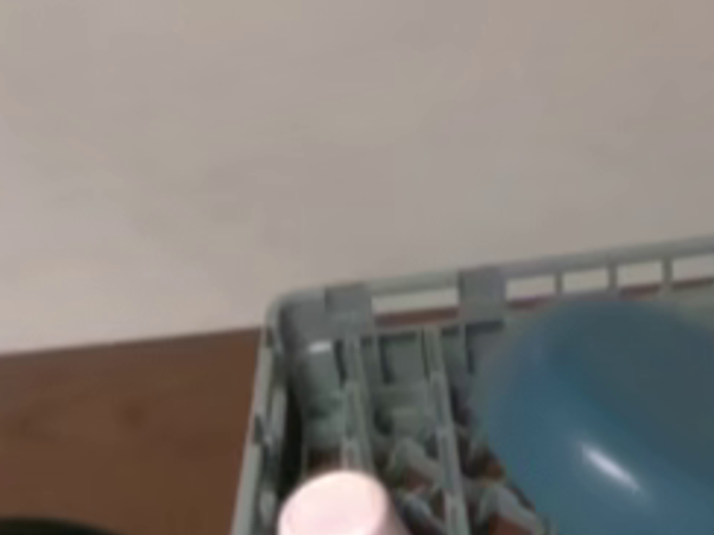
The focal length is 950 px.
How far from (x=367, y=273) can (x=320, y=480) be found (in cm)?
32.4

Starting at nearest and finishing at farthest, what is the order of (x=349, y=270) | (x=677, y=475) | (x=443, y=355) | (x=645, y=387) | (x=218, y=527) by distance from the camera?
1. (x=677, y=475)
2. (x=645, y=387)
3. (x=218, y=527)
4. (x=443, y=355)
5. (x=349, y=270)

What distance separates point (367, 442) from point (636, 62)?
34.8 centimetres

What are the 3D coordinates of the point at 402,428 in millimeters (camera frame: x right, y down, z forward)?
(32, 110, 673)

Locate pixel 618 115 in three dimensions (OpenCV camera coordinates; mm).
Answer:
(206, -120, 733)

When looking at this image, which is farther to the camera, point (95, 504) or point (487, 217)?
point (487, 217)

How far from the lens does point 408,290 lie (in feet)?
2.231

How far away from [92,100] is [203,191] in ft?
0.371

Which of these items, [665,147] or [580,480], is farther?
[665,147]

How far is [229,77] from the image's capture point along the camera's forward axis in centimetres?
72.9

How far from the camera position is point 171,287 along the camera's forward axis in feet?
2.704

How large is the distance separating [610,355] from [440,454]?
0.154m

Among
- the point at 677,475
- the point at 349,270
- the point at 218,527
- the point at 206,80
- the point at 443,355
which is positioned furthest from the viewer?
the point at 349,270

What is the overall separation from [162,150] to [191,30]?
0.103 metres

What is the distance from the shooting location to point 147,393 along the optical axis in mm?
780

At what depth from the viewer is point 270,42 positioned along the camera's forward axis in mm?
714

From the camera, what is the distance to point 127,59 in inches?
28.56

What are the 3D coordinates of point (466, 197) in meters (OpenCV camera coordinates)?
(0.090, -0.058, 0.772)

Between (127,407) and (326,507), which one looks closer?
(326,507)

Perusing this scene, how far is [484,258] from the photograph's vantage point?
31.46 inches

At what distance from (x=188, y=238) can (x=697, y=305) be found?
15.98 inches

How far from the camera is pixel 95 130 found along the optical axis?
2.474 feet

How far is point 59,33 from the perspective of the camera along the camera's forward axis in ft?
2.352
